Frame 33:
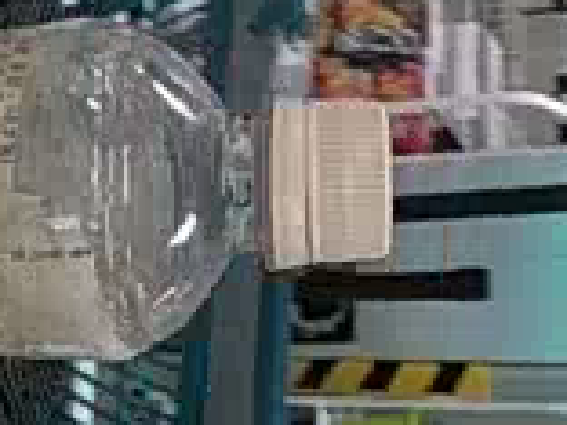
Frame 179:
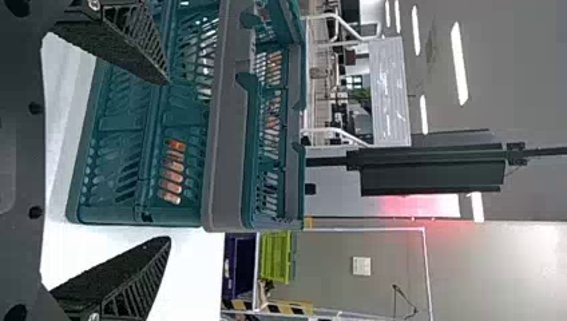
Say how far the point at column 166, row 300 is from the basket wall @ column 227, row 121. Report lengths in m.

I'd say 0.41 meters.

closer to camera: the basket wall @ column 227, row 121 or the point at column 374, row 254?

The closer one is the basket wall @ column 227, row 121.

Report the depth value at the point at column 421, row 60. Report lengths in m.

It's roughly 5.29 meters from the lens.

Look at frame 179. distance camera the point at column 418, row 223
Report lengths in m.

It's about 2.11 meters away.

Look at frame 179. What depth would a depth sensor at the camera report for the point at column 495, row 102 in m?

Somewhere near 3.34 meters.

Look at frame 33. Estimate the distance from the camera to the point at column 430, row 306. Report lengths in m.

Depth: 2.16 meters.

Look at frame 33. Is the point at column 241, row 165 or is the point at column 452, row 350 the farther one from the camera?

The farther one is the point at column 452, row 350.

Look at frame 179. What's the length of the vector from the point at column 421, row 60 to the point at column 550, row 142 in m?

Around 3.28 meters.

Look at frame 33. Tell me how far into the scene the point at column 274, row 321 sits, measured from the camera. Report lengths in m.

I'd estimate 0.40 meters.

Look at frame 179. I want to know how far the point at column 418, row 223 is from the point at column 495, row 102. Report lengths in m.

Close to 2.21 meters.

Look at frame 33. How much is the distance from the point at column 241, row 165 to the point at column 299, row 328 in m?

Around 2.21 meters, point to point.

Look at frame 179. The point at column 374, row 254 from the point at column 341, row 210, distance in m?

Approximately 0.40 meters.

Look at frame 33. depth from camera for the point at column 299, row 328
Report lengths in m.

2.33 meters, roughly.

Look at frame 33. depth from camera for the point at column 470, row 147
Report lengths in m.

It's about 1.38 meters away.

